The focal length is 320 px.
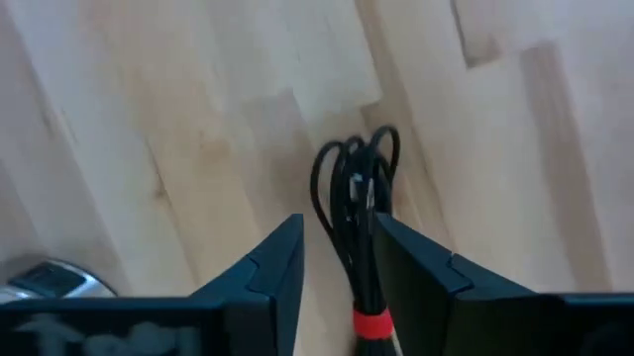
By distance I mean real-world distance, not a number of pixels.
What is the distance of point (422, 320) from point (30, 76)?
0.750 feet

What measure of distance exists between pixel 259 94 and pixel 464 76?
0.104 m

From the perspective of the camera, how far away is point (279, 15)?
162 mm

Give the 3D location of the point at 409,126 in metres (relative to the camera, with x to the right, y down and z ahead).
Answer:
(0.048, -0.026, 0.164)

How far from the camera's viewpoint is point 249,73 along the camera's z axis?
16.7cm

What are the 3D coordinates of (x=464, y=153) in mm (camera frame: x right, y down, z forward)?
(76, -12, 164)

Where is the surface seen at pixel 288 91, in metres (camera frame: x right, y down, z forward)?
(-0.014, -0.045, 0.167)

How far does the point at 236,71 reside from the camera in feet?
0.550

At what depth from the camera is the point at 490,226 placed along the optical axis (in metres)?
0.168

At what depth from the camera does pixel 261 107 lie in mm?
169

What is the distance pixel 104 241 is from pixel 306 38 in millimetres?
165

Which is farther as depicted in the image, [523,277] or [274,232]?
[523,277]

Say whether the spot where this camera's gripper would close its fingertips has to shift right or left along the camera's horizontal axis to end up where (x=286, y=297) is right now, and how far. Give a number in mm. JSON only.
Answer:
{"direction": "left", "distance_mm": 17}

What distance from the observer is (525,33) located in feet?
0.502

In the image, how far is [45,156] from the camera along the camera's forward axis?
0.602 feet

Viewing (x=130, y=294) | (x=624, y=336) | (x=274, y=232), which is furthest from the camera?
(x=130, y=294)

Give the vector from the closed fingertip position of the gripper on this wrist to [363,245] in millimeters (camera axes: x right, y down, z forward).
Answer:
(12, 14, 43)

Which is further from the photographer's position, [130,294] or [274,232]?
[130,294]

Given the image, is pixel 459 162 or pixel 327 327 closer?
pixel 459 162

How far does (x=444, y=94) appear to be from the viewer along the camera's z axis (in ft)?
0.526

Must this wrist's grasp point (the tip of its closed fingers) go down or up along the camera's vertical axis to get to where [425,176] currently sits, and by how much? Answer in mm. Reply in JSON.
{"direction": "up", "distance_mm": 19}

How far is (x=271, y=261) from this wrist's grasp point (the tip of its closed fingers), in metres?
0.043

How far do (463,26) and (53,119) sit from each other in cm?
22.5

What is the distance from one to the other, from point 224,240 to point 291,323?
4.44 inches

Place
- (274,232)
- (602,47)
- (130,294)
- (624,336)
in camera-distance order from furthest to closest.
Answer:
(130,294) → (602,47) → (274,232) → (624,336)

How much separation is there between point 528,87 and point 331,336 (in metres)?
0.170

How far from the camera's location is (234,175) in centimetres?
17.6
